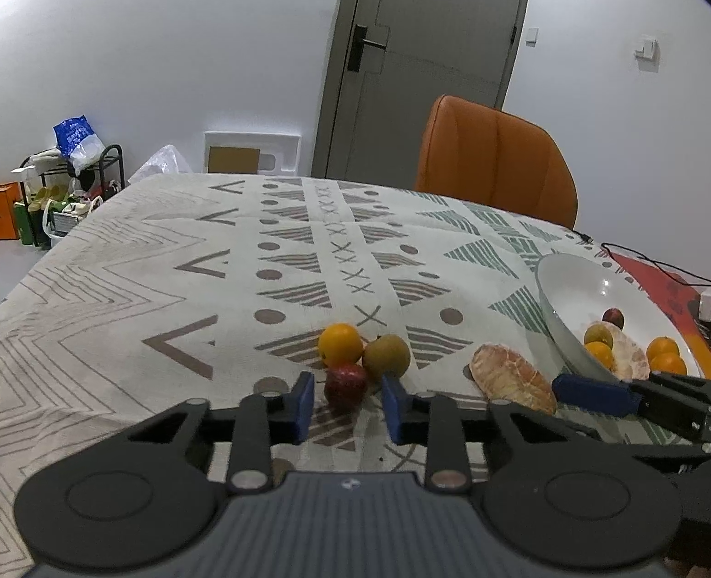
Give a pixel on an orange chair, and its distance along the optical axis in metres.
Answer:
(495, 160), 0.708 metres

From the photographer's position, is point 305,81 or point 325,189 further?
point 305,81

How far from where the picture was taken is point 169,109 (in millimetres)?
1257

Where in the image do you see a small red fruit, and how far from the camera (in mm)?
(346, 386), 159 mm

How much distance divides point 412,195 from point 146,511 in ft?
1.438

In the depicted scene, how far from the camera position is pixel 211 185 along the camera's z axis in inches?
14.41

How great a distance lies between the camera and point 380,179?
1624mm

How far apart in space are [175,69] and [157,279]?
1527mm

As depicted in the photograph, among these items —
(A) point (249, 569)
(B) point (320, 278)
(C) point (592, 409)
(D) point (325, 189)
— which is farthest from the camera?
(D) point (325, 189)

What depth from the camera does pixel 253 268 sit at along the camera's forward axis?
24.0cm

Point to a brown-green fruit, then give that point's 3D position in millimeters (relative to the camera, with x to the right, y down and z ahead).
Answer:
(387,355), at (17, 34, 173)

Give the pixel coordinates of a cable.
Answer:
[666, 272]

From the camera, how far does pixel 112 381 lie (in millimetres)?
140

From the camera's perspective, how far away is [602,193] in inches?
35.66

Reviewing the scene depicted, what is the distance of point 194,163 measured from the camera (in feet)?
4.706

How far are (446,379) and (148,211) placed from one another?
0.313 m

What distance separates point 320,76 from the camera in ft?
4.281

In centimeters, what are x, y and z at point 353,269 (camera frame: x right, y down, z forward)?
(-0.2, -1.5, 26.1)

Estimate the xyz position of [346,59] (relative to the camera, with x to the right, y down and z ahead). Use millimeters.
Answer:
(-35, -1020, 1266)

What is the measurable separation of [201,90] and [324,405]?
1597mm

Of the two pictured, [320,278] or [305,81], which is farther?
[305,81]
